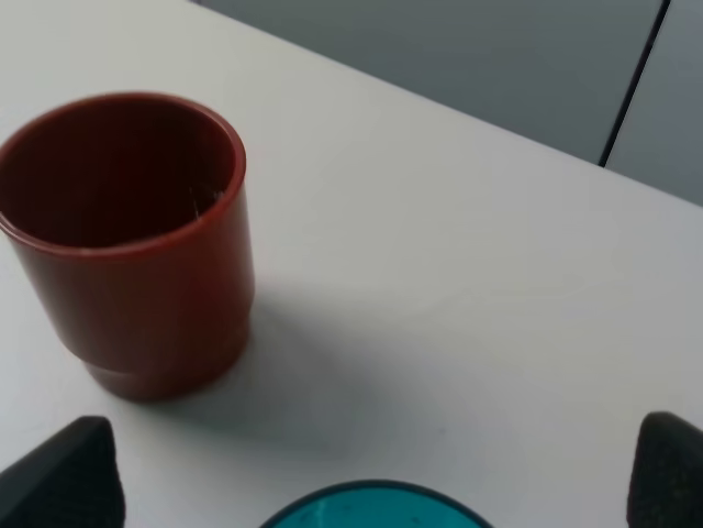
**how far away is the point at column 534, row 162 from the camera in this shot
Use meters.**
approximately 0.354 meters

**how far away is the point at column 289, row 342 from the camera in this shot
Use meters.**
approximately 0.278 meters

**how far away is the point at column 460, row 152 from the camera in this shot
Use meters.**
approximately 0.357 meters

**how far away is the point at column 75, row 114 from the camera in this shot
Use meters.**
approximately 0.238 meters

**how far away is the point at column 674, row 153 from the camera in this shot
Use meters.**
approximately 0.454 meters

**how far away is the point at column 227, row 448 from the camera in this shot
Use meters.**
approximately 0.249 meters

